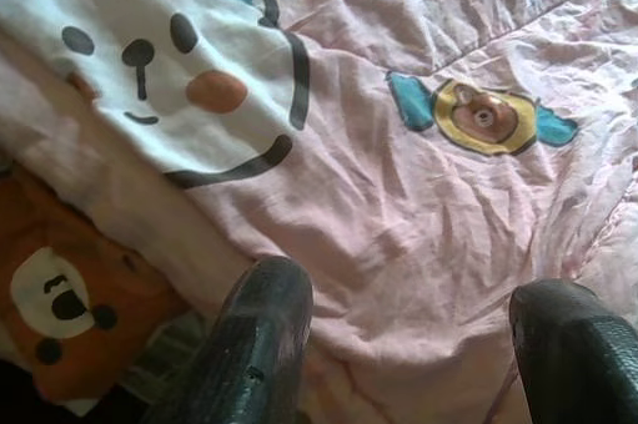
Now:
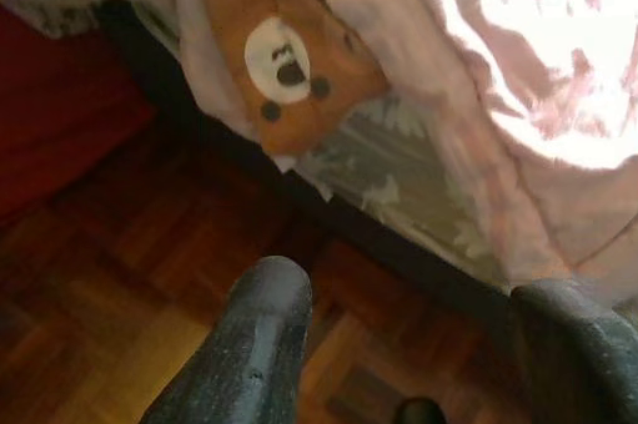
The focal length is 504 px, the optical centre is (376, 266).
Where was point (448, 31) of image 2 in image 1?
[233, 238]
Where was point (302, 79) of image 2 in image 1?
[83, 309]
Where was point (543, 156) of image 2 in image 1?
[368, 356]
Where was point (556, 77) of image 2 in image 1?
[366, 267]
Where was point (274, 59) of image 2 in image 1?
[46, 292]
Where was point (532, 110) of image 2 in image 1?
[348, 306]
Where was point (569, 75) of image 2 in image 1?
[381, 262]
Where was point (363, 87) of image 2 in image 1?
[157, 309]
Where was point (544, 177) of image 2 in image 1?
[378, 379]
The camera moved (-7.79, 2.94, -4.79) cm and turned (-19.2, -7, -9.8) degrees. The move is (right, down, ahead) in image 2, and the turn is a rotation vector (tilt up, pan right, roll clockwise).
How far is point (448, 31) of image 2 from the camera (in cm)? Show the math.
Match in image 1: (233, 238)
Lens distortion: small
With the camera's turn undone = (233, 238) rotated by (19.2, 7, 9.8) degrees = (311, 41)
Shift in x = 311 - 448 = -137 px
Pixels from centre = 311 - 376 = -65 px
Depth = (focal length * move right - pixels from centre * move ahead) / shift = (504 * (-7.79) - (-65) * (-4.79)) / (-137) = (-3926.16 - 311.35) / (-137) = -4237.51 / (-137) = 30.9 cm
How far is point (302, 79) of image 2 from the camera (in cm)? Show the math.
Match in image 1: (83, 309)
Lens distortion: small
With the camera's turn undone = (83, 309) rotated by (19.2, 7, 9.8) degrees = (161, 95)
Shift in x = 161 - 302 = -141 px
Pixels from centre = 161 - 376 = -215 px
Depth = (focal length * move right - pixels from centre * move ahead) / shift = (504 * (-7.79) - (-215) * (-4.79)) / (-141) = (-3926.16 - 1029.85) / (-141) = -4956.01 / (-141) = 35.1 cm
